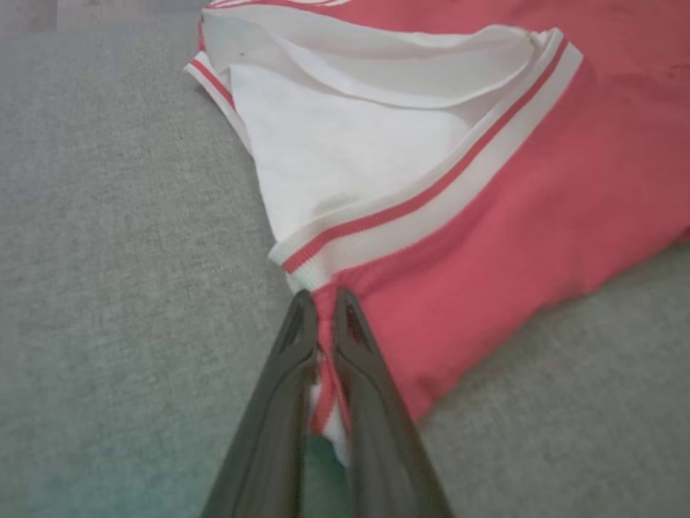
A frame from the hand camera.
Order the surface at <525, 42> and the surface at <632, 66> by distance to the camera: which is closest?
A: the surface at <525, 42>
B: the surface at <632, 66>
A: the surface at <525, 42>
Please identify which of the surface at <655, 493> and the surface at <678, 208> is nearest the camera.
A: the surface at <678, 208>
B: the surface at <655, 493>
B: the surface at <655, 493>
Range to the surface at <348, 139>?
A: 0.134 m
B: 0.044 m
C: 0.092 m
D: 0.064 m
A: 0.134 m
Work out how far the surface at <632, 66> is from the surface at <557, 319>.
A: 0.350 m
B: 0.173 m
B: 0.173 m
What's the range from the camera to the surface at <100, 124>?
A: 0.090 m
B: 0.198 m
C: 0.134 m
C: 0.134 m
Say the depth of the surface at <557, 319>.
A: 0.114 m
B: 0.080 m
A: 0.114 m
